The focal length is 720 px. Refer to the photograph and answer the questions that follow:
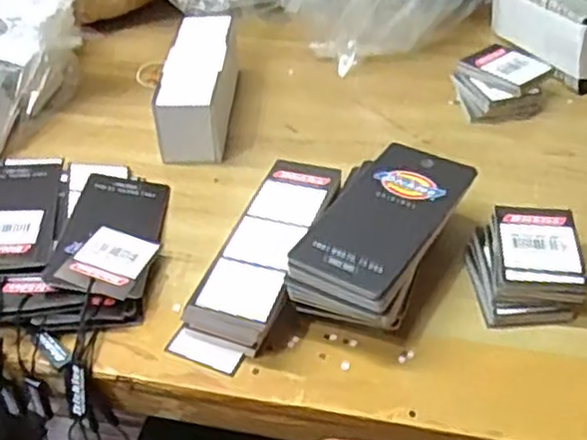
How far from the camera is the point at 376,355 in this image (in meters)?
0.34

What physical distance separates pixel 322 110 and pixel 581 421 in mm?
273

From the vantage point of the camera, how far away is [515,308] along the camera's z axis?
34.8cm

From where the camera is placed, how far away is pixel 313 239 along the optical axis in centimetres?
34.6

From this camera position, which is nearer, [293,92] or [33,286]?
[33,286]

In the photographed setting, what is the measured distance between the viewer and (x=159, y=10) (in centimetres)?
62.3

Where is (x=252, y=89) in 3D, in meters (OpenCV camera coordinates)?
(-0.030, -0.095, 0.527)

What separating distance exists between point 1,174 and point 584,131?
1.202ft

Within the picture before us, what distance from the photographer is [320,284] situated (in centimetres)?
32.9

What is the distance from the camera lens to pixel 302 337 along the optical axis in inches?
13.66

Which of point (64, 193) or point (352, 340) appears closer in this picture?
point (352, 340)

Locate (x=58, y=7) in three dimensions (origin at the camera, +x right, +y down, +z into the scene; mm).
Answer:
(-158, -142, 479)

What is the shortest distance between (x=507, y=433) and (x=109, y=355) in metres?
0.18

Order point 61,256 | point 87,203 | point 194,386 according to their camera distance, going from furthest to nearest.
point 87,203
point 61,256
point 194,386

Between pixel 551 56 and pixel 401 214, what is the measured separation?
221 millimetres

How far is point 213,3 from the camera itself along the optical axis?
1.717ft

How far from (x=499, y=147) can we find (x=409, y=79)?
0.333ft

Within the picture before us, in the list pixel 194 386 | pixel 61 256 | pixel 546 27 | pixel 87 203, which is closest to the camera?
pixel 194 386

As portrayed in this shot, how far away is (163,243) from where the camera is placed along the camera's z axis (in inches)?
15.71

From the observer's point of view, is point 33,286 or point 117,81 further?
point 117,81

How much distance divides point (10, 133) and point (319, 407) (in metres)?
0.30

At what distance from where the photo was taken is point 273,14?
0.58 meters

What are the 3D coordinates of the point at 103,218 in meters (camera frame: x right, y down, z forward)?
(-0.107, -0.001, 0.402)
